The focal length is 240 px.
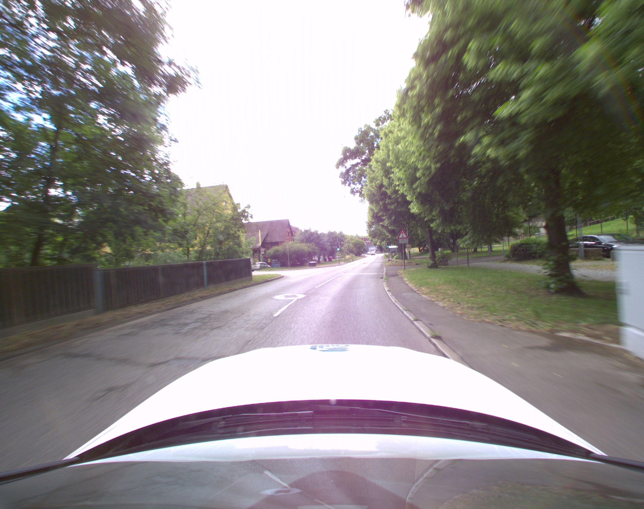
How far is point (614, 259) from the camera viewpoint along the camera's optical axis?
313 cm

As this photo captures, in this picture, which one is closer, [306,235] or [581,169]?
[581,169]

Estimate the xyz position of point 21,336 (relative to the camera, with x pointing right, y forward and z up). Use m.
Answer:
(-5.15, 4.07, -1.38)

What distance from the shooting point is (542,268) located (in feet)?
19.6

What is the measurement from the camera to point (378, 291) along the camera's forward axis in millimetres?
10017

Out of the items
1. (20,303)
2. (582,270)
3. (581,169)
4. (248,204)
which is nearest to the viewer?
(20,303)

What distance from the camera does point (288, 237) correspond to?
196ft

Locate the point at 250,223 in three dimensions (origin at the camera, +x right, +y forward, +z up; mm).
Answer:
(-4981, 15795, 1911)

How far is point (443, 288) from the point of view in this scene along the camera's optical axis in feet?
27.6

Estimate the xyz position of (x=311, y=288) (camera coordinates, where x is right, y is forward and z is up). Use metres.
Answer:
(-0.70, 11.45, -1.65)

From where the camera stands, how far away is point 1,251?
514 cm

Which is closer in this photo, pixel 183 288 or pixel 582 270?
pixel 183 288

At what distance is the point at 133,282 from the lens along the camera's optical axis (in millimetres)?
6379

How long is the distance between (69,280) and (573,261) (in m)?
22.1

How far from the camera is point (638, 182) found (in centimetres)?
367

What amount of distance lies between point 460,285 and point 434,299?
2.29 metres

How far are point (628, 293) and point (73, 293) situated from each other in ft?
30.1

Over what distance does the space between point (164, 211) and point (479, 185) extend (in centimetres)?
993

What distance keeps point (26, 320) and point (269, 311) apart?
4.42 meters

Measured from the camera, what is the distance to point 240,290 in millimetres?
10777

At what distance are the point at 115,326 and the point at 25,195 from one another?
206 inches

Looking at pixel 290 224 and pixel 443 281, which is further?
pixel 290 224

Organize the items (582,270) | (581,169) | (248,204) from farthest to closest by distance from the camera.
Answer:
(248,204), (582,270), (581,169)
